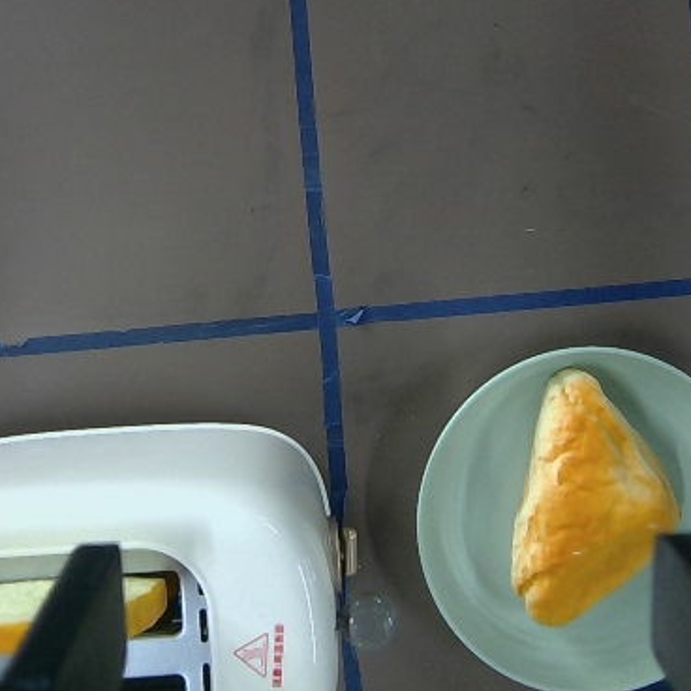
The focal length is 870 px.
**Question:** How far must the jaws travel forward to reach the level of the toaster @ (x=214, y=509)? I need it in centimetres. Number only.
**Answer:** 19.2

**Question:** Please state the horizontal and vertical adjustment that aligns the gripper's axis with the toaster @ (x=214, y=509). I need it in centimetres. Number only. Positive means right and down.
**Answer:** (-5.5, 6.9)

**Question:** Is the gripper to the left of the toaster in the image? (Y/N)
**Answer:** N

